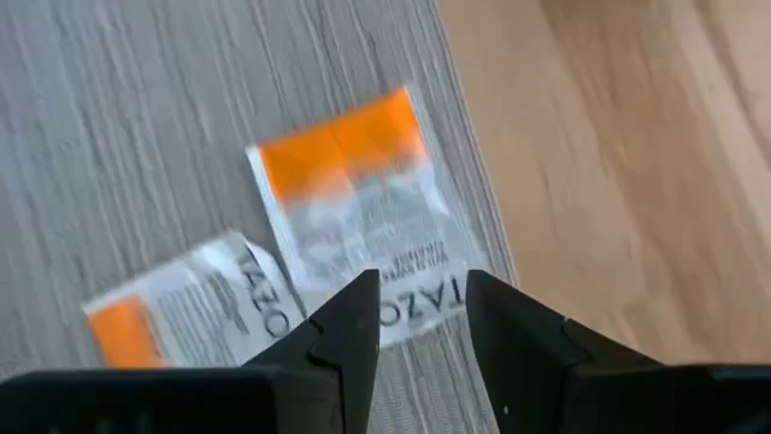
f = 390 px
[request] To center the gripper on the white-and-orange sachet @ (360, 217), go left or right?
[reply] left
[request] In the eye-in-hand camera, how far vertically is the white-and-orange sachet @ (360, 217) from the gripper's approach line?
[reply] up by 0.006 metres
